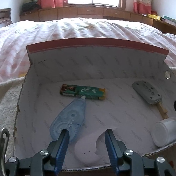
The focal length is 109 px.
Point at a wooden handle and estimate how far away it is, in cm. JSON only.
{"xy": [162, 109], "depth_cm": 17.5}
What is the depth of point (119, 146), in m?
0.09
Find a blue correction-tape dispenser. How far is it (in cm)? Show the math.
Position in the image: (68, 120)
Endpoints: (58, 114), (82, 124)
Apparent size = sqrt((82 - 58)^2 + (124 - 114)^2) = 26 px
Physical size ≈ 3.9 cm
Distance from the camera = focal length * physical size / apparent size = 109 * 3.9 / 26 = 16.3 cm
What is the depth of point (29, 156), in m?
0.12
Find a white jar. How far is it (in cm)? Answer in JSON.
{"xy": [167, 131], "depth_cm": 11.7}
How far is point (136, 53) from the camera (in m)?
0.17
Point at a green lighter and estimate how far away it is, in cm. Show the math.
Position in the image: (83, 92)
Endpoints: (60, 89), (105, 94)
Apparent size = sqrt((105 - 60)^2 + (94 - 89)^2) = 45 px
Physical size ≈ 7.9 cm
Distance from the camera = focal length * physical size / apparent size = 109 * 7.9 / 45 = 19.1 cm
